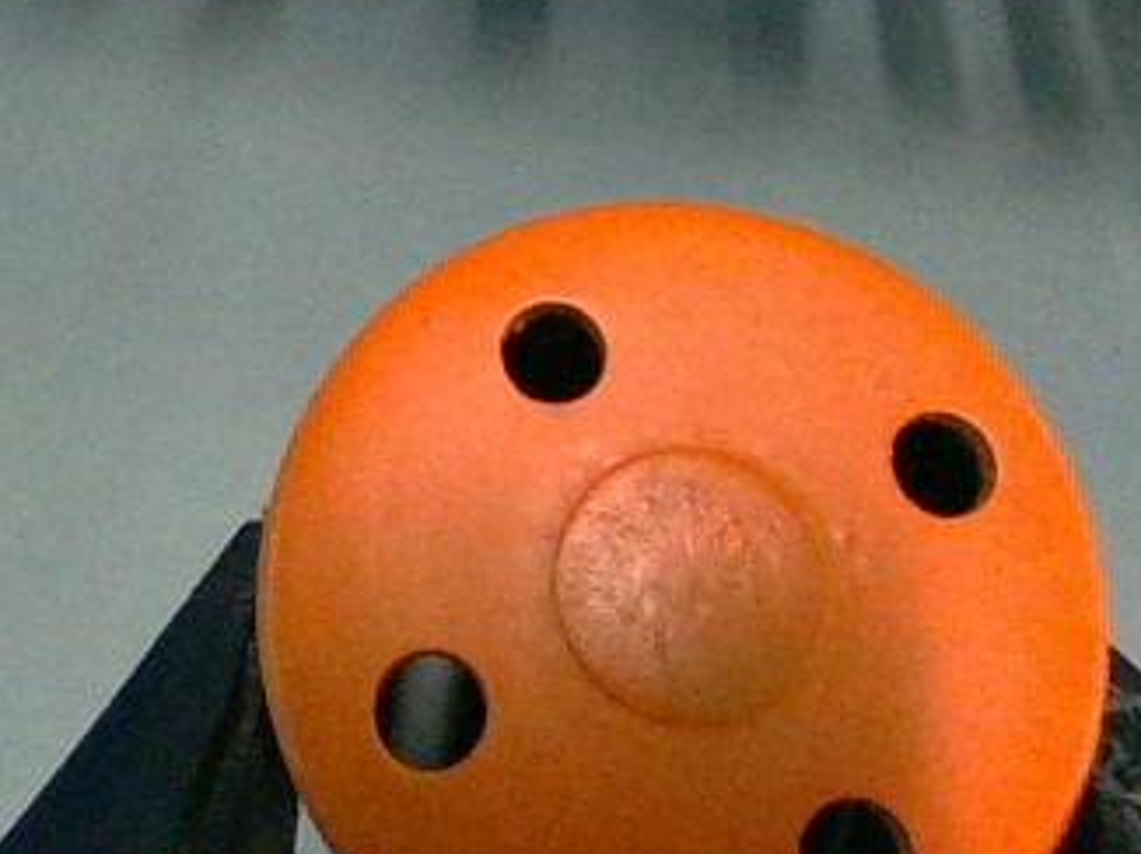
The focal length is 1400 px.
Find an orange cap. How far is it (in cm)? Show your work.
Pixel: (680, 628)
Opposite edges: (260, 630), (1104, 630)
Size in the image = 1104 - 260 = 844 px
True size ~ 4.4 cm
Distance = focal length * true size / size in the image = 1400 * 4.4 / 844 = 7.3 cm
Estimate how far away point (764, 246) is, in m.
0.08
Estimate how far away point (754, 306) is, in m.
0.08
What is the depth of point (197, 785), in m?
0.07
